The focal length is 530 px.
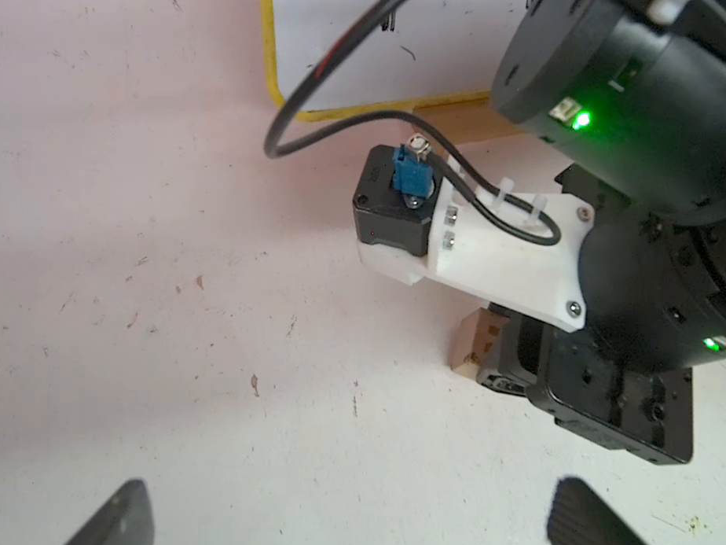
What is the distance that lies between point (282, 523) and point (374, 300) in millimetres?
121

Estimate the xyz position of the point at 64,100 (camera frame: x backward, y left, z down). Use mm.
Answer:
(-324, 191, -104)

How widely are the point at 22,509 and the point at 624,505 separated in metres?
0.315

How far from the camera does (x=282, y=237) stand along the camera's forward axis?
326 mm

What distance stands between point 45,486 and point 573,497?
0.264m

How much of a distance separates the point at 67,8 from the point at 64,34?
22 mm

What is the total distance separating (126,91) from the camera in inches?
13.13

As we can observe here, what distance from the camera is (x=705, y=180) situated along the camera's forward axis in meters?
0.138

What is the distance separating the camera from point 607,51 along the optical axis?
122mm

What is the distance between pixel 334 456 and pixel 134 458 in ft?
0.335

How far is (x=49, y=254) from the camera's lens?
29.6 cm

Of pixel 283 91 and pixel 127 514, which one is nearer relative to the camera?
pixel 127 514

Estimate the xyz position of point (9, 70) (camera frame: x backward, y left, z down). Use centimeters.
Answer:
(-32.3, 22.8, -12.2)

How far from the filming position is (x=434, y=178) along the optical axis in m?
0.201

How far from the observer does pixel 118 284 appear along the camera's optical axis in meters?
0.299

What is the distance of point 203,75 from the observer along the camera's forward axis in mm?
347

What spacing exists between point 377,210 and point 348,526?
0.552 feet

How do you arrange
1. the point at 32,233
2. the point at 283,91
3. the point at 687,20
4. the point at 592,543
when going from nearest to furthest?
the point at 592,543 → the point at 687,20 → the point at 283,91 → the point at 32,233

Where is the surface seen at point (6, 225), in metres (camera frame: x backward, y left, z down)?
(-0.296, 0.204, -0.026)

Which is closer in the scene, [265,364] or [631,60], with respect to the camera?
[631,60]

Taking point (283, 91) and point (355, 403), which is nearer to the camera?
point (283, 91)

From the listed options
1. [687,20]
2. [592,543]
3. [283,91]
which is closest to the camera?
[592,543]

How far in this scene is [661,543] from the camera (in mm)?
313
